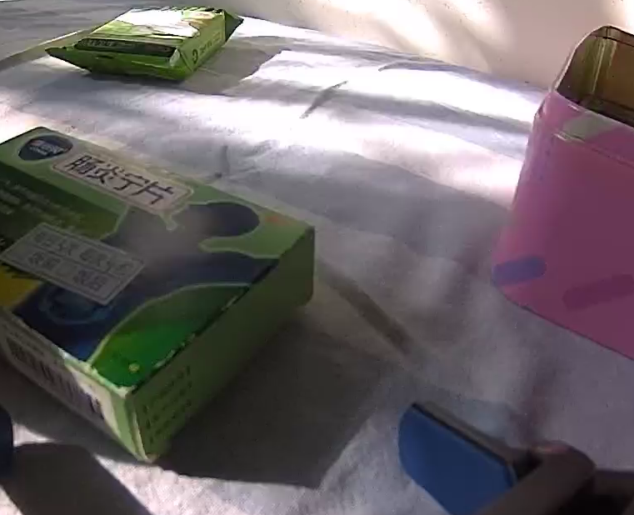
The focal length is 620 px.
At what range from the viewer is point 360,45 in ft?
1.632

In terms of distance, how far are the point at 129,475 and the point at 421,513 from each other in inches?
2.72

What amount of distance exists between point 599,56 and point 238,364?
0.384m

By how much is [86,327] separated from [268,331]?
0.052m

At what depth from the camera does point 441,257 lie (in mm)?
224

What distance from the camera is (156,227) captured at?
0.170m

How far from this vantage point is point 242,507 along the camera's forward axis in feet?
0.431

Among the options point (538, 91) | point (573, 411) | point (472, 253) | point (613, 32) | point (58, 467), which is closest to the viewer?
point (58, 467)

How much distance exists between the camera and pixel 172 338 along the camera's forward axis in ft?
0.448

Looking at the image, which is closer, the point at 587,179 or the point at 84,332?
the point at 84,332

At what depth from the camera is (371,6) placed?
0.507 meters

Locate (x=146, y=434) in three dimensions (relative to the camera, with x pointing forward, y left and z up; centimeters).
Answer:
(13.2, 3.8, -4.0)

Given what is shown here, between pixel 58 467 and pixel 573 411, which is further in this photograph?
pixel 573 411

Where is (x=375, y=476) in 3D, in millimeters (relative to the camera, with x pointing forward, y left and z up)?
(143, -15, -52)

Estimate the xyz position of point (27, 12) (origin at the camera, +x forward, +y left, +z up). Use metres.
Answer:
(0.513, 0.269, 0.239)

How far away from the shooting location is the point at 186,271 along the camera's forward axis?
156 mm

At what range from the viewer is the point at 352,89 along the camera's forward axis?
37.9 centimetres

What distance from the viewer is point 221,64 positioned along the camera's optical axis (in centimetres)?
39.5

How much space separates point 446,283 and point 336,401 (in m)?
0.070

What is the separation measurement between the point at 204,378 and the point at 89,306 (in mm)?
33

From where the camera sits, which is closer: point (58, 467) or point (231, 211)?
point (58, 467)

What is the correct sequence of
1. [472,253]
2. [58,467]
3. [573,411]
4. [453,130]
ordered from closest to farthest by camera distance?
[58,467]
[573,411]
[472,253]
[453,130]

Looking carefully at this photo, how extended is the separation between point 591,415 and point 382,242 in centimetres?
9.9
